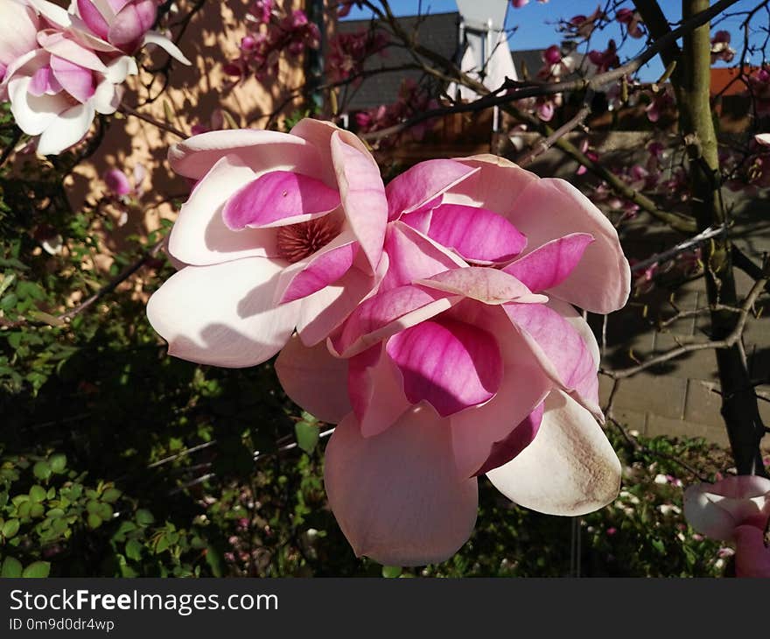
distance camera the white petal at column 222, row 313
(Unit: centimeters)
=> 37.3 cm
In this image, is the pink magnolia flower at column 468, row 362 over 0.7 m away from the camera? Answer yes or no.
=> no
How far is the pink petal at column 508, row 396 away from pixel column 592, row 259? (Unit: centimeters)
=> 8.4 cm
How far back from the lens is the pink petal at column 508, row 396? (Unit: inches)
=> 13.8 in
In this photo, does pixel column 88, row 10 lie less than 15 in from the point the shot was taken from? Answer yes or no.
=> no
